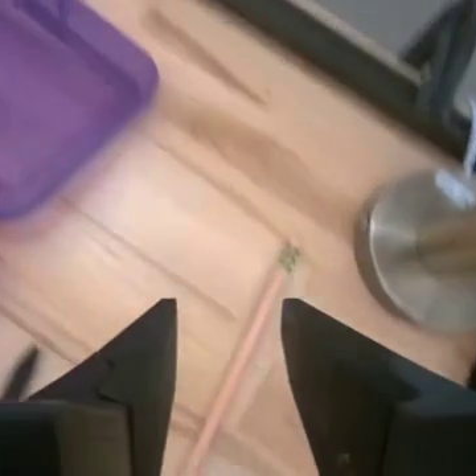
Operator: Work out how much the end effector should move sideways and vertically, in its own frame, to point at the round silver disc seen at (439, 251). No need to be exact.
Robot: You'd move 13 cm right and 3 cm down.
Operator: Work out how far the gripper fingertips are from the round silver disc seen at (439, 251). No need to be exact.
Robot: The gap is 18 cm.
